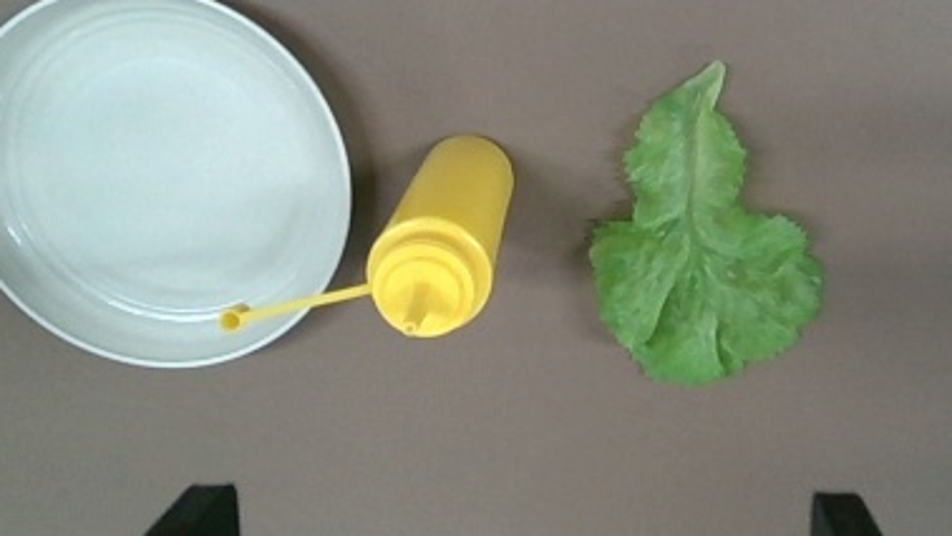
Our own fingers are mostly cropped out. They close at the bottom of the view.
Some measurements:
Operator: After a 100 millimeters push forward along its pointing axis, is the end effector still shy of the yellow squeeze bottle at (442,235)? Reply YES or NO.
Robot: YES
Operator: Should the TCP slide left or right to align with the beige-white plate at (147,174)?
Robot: Easy: left.
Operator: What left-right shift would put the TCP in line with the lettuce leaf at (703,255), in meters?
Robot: My estimate is 0.068 meters right.
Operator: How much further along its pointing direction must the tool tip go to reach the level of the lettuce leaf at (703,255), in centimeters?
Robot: 33.6 centimeters along the approach axis.
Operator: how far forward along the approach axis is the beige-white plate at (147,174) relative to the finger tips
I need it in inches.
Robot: Roughly 13.5 inches ahead of the tips.
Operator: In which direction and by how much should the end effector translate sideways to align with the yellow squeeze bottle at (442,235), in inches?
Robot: That's 1.8 inches left.
